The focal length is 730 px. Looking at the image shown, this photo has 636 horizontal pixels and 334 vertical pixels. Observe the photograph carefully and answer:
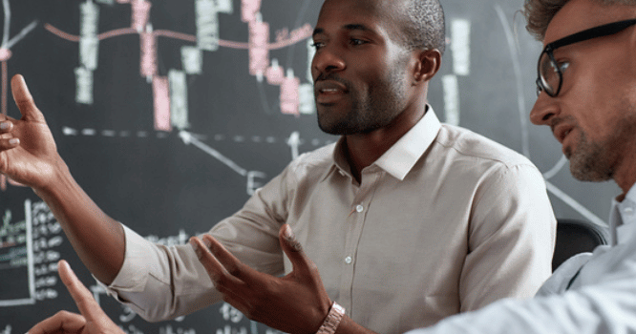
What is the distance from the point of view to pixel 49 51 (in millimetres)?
2163

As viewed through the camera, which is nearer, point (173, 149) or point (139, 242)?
point (139, 242)

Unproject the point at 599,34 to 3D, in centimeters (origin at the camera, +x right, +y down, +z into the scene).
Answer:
(41, -19, 111)

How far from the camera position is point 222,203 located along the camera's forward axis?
7.47 feet

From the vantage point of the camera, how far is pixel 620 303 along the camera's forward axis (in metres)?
0.64

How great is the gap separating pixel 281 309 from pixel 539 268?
22.6 inches

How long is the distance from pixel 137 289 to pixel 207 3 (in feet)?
3.48

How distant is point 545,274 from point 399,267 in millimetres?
298

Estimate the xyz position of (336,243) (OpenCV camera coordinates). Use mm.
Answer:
(43, 182, 1732)

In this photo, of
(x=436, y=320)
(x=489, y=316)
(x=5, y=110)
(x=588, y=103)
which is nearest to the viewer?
(x=489, y=316)

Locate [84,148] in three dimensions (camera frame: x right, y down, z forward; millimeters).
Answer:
(-703, -56, 2159)

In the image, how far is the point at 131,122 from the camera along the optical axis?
2.22 m

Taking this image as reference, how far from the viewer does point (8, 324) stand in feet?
6.70

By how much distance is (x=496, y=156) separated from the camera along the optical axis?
165 centimetres

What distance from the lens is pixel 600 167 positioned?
114cm

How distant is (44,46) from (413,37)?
43.3 inches

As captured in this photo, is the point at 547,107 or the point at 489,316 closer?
the point at 489,316

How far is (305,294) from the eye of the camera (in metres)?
1.26

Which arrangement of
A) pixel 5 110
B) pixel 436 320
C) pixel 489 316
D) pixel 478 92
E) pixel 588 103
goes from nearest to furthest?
1. pixel 489 316
2. pixel 588 103
3. pixel 436 320
4. pixel 5 110
5. pixel 478 92

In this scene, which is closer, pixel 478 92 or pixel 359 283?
pixel 359 283

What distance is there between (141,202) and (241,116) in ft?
1.38

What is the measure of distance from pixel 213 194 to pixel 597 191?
1396 mm

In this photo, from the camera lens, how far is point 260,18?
2.40 meters
